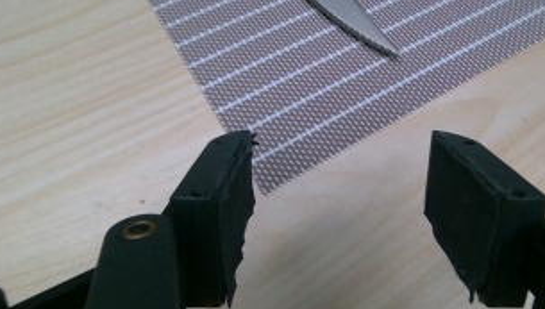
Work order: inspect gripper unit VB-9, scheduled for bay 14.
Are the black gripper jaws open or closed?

Open

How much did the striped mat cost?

Can't tell from the photo

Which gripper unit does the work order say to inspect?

The work order says to inspect gripper unit VB-9.

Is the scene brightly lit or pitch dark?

Brightly lit

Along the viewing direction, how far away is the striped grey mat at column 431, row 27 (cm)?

15.8 centimeters

